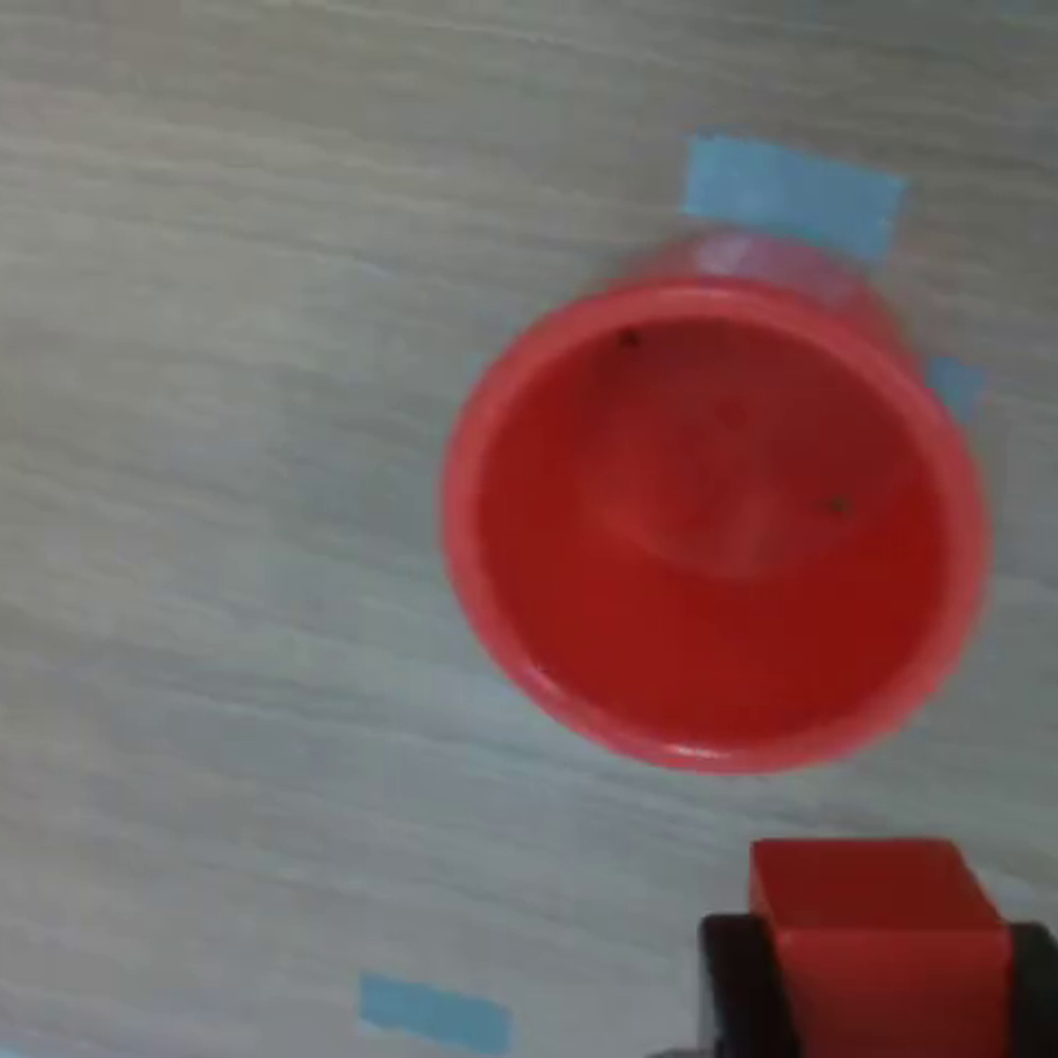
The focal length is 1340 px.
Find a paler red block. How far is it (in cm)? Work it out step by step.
Position in the image: (889, 935)
Edge pixels: (776, 948), (1010, 948)
Apparent size = 1010 - 776 = 234 px
Actual size ≈ 2.4 cm
Distance from the camera = focal length · actual size / apparent size = 1340 · 2.4 / 234 = 13.7 cm
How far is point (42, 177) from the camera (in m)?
0.31
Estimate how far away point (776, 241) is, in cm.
27.9
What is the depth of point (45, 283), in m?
0.32
